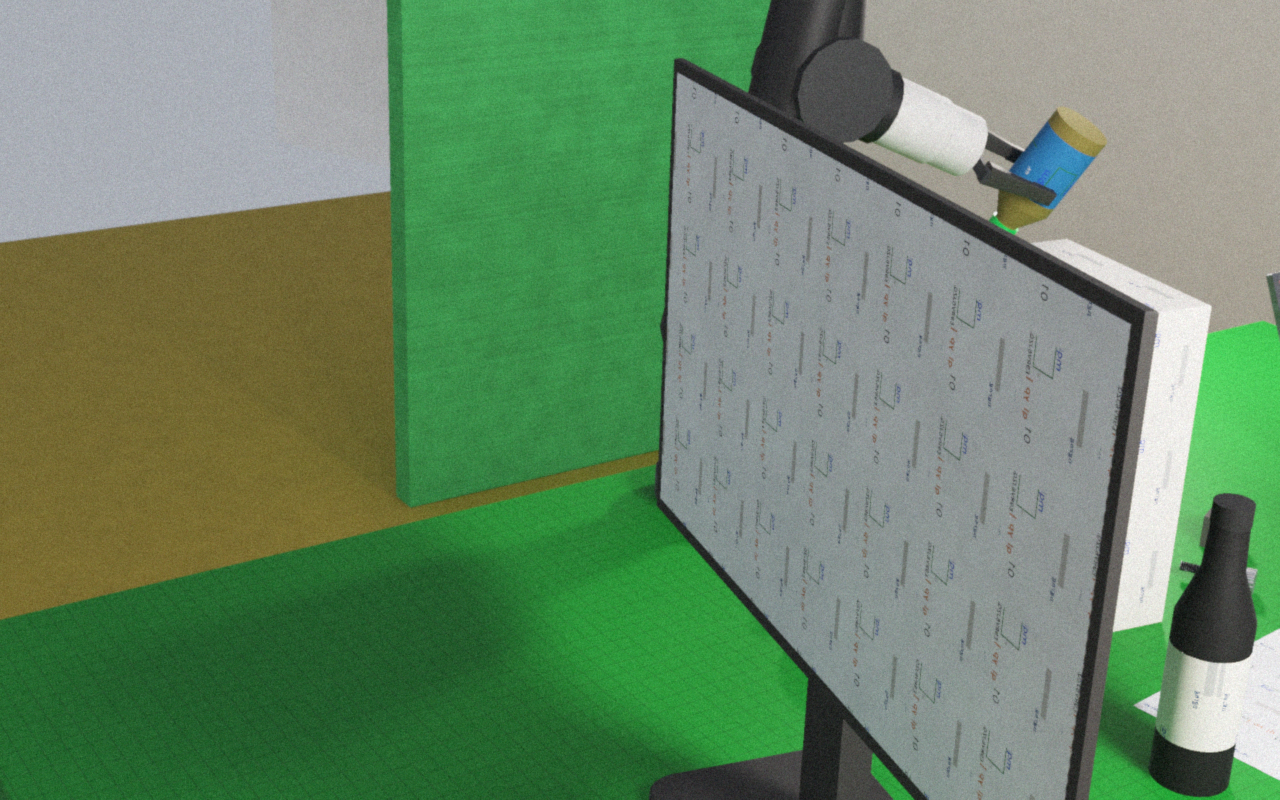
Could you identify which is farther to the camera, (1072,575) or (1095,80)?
(1095,80)

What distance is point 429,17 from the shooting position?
3.557 metres

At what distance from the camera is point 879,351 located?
1.101m

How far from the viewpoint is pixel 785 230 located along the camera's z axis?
1.209 m

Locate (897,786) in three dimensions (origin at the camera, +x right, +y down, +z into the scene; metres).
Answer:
(0.194, 0.291, 1.377)

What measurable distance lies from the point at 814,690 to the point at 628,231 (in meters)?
2.785

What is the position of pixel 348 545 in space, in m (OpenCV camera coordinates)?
(-0.274, 0.137, 1.720)

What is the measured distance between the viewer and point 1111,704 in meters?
1.497

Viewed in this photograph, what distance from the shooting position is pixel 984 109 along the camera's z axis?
5.103 meters

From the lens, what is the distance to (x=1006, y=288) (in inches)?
37.76

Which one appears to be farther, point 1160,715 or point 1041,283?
point 1160,715

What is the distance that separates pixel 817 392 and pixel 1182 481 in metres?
0.531

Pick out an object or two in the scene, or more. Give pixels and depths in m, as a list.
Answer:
- bottle [1050,166]: 1.805 m

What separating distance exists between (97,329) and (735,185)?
390.6 centimetres

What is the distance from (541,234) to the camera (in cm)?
386.7

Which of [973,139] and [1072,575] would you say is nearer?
[1072,575]

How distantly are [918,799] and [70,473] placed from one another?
10.635 ft

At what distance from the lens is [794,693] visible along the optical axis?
58.96 inches
